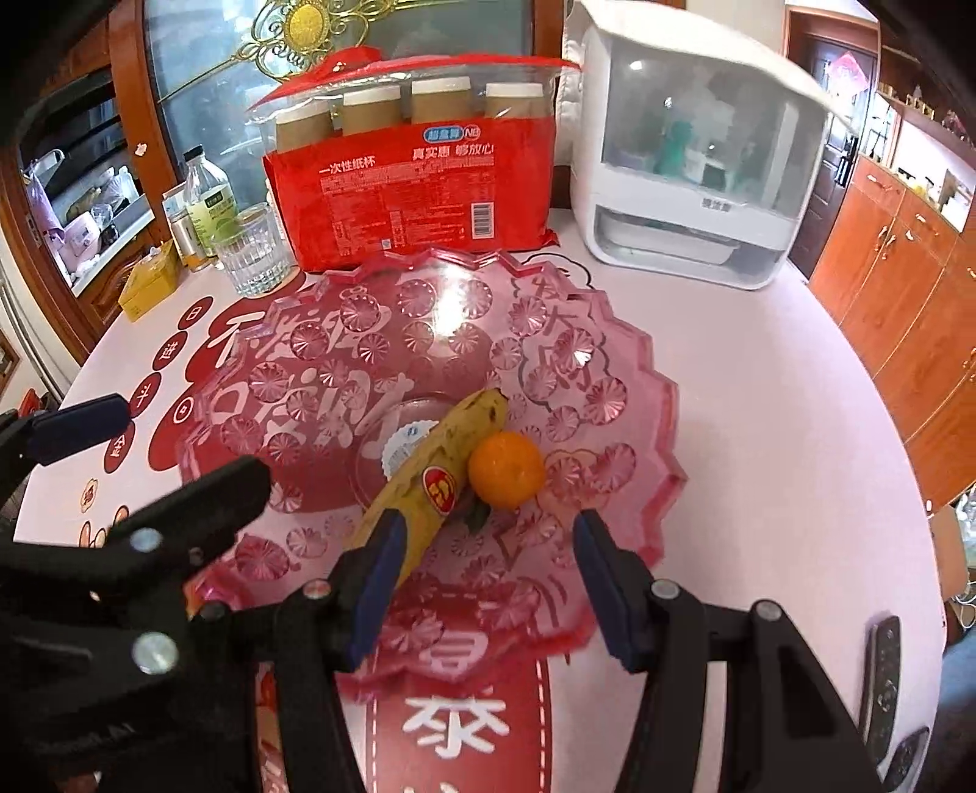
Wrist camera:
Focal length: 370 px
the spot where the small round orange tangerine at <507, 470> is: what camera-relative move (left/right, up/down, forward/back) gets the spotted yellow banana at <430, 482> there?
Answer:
38 mm to the right; 6 mm up; 1 mm forward
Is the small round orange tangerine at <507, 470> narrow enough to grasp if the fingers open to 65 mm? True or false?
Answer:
True
